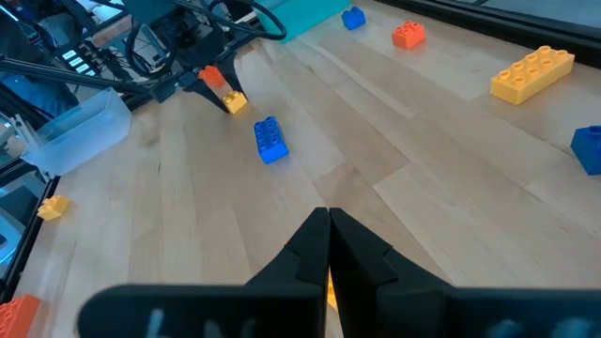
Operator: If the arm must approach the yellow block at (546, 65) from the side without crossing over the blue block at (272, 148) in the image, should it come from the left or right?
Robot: right
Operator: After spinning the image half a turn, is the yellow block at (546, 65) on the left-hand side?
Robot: yes
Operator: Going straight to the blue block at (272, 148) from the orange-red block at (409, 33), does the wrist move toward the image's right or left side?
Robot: left
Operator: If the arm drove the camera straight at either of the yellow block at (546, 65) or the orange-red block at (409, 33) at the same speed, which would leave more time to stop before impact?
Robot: the orange-red block
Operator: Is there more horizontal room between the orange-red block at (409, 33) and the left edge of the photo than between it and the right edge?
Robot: yes
